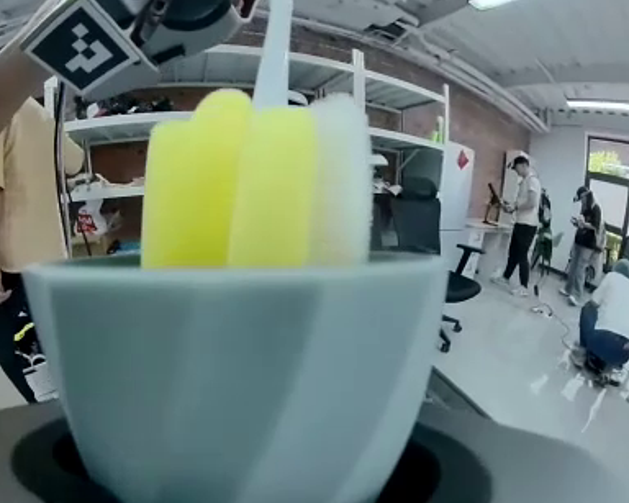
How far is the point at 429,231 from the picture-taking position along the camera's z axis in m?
1.943

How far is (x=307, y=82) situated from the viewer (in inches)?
72.33

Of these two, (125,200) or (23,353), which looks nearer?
(23,353)

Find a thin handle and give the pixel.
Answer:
(274, 0)

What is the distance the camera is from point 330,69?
1561 mm

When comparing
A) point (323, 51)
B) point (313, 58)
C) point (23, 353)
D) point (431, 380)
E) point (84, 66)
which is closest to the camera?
point (84, 66)

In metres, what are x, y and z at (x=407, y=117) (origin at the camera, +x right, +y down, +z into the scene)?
(1.064, -1.459, 2.610)

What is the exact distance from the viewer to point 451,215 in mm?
2435

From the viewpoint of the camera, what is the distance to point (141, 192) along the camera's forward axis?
1168 millimetres

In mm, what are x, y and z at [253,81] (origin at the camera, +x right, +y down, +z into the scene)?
(-417, -1365, 1727)

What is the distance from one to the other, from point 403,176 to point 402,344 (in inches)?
111.42

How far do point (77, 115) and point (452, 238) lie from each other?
10.772 ft

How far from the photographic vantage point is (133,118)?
3.399 feet

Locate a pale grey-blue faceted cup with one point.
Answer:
(236, 389)

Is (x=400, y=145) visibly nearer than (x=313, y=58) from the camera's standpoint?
No

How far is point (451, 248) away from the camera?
257.6 cm

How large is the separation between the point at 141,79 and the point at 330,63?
1.801m

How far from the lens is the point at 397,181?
2.706 m

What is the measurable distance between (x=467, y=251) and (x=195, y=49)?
209.7cm
